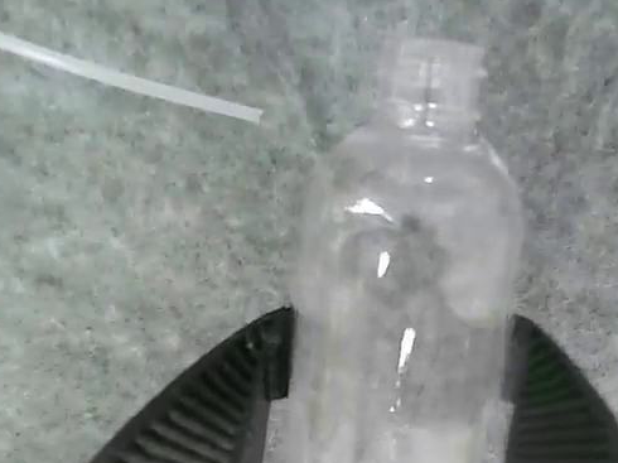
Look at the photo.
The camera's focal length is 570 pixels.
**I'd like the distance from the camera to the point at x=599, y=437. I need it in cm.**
9 cm.

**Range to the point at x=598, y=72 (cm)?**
14 cm.

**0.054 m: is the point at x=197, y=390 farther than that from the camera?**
Yes.

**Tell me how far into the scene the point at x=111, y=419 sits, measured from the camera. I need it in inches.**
6 in.

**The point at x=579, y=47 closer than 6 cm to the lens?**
No.

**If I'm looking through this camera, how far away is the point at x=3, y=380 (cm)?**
16 cm.

